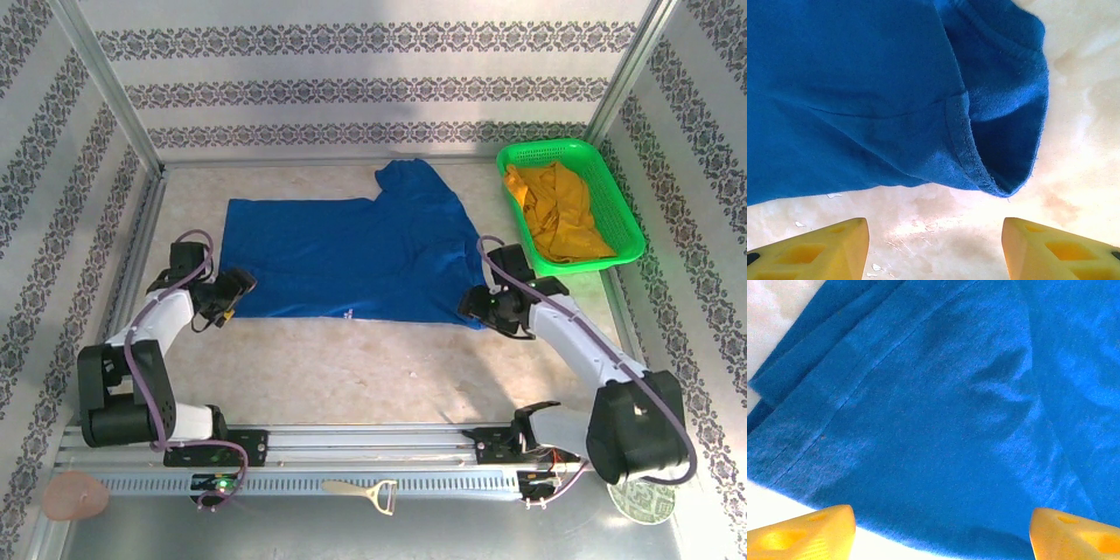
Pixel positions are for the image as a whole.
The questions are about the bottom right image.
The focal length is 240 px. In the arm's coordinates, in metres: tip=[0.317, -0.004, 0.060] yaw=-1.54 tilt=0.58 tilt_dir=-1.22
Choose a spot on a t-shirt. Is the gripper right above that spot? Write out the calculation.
T-shirt: pixel (951, 416)
Going straight down, the gripper lands at: (899, 474)
Gap right in the image ≈ 0.032 m
Gap up in the image ≈ 0.028 m
Image right, in the arm's axes = (cos(yaw), sin(yaw)) = (cos(-1.54), sin(-1.54)) = (0.031, -1.000)
Image up, in the arm's axes = (-sin(yaw), cos(yaw)) = (1.000, 0.031)
Move = gap right · image right + gap up · image up = 0.032 · (0.031, -1.000) + 0.028 · (1.000, 0.031) = (0.029, -0.031) m
Target = tip + move = (0.317, -0.004) + (0.029, -0.031) = (0.346, -0.035) m
Length of the move = √(0.029² + (-0.031)²) = 0.042 m
Lined up (within 0.02 m)? 0.042 ≥ 0.02, so no
